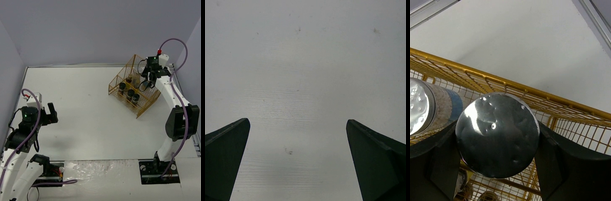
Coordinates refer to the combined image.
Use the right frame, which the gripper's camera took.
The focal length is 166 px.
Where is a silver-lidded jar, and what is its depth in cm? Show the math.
Pixel: (497, 125)
Edges: (475, 100), (520, 172)
Size in the image = sqrt((520 - 475)**2 + (172 - 100)**2) = 85 px
True size ~ 5.5 cm
Depth = focal length * true size / size in the image = 166 * 5.5 / 85 = 10.7 cm
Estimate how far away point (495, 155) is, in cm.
10.6
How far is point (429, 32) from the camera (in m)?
0.358
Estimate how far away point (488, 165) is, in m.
0.106
